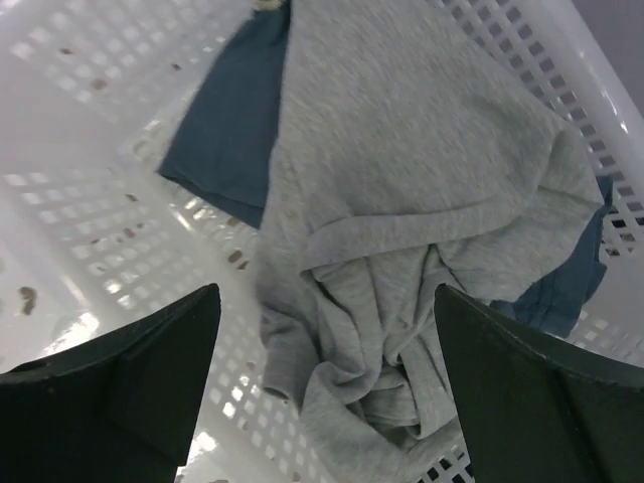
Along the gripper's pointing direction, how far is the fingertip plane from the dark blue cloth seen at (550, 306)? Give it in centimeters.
4.2 cm

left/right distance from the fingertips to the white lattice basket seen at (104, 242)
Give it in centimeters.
left by 11.1 cm

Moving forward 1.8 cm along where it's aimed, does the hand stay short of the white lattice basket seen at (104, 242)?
yes

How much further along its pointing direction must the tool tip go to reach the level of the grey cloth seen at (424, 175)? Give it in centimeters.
7.7 cm

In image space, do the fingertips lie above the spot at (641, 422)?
yes

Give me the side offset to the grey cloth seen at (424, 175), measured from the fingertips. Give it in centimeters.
right by 4.9 cm

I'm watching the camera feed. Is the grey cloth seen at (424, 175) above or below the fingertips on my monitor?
above

